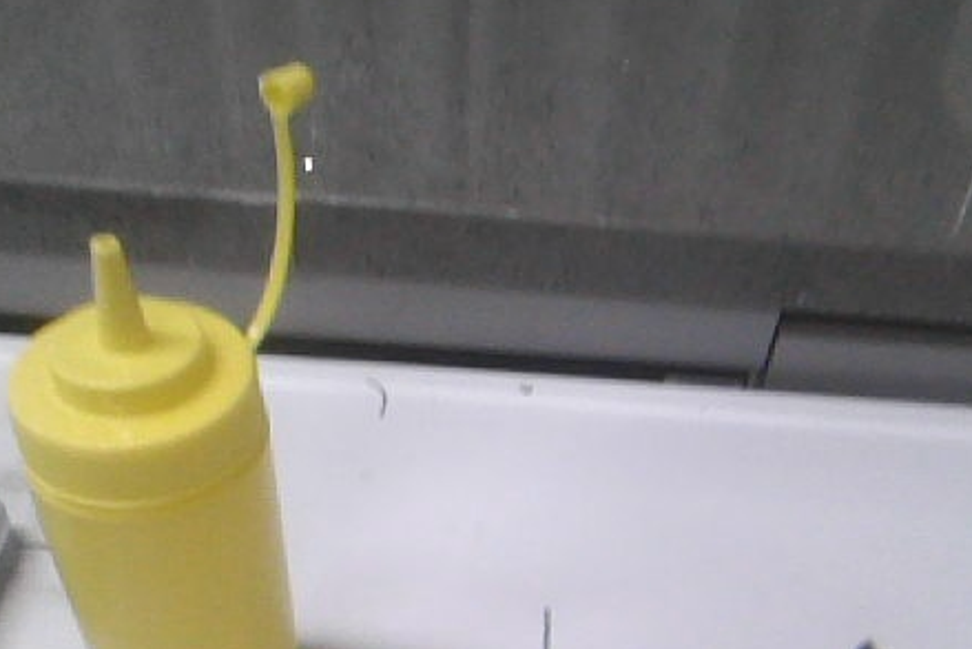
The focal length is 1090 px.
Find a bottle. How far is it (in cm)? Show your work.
Location: (138, 402)
Endpoints: (14, 422), (268, 425)
Size in pixels = √((268 - 14)² + (425 - 422)²) = 254 px
Actual size ≈ 6.0 cm
Distance = focal length · actual size / size in pixels = 1090 · 6.0 / 254 = 25.7 cm
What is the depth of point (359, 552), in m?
0.448
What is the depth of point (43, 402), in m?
0.263
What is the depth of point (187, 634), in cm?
30.6
